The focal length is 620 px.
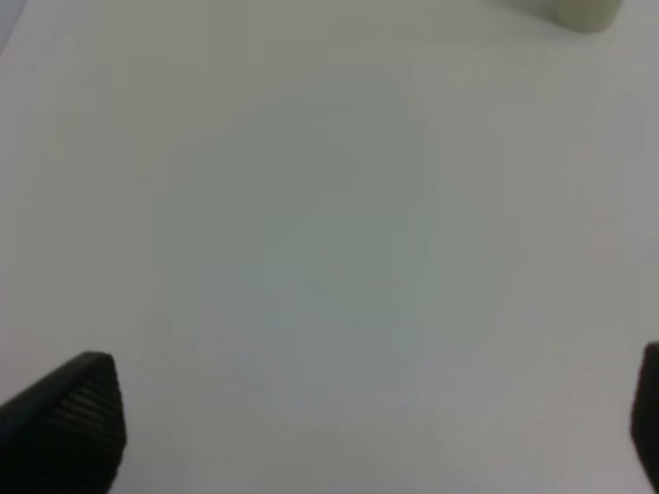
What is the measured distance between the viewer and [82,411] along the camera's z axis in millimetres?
105

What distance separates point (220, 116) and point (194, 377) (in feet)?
0.57

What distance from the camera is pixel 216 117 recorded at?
1.261 feet

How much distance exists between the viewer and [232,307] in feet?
0.99

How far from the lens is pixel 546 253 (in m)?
0.33

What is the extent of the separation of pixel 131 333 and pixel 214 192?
9.4 cm

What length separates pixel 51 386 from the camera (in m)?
0.10

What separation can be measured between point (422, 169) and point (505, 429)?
15.5 cm

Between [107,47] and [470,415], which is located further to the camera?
[107,47]

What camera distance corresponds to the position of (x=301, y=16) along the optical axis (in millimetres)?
448

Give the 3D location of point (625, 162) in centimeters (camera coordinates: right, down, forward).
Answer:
(16.8, -5.1, 36.4)

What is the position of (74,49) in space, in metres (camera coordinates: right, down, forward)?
(-0.175, -0.134, 0.422)

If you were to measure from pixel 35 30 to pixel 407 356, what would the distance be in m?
0.35

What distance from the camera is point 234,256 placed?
1.055ft

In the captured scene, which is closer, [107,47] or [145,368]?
[145,368]

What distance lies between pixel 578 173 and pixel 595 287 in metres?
0.08

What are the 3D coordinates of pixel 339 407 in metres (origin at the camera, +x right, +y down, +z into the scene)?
(0.002, 0.069, 0.274)

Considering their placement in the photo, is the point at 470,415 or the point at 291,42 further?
the point at 291,42

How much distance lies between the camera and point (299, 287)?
311mm

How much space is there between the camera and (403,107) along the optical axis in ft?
1.29

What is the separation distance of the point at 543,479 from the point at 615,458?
0.107ft
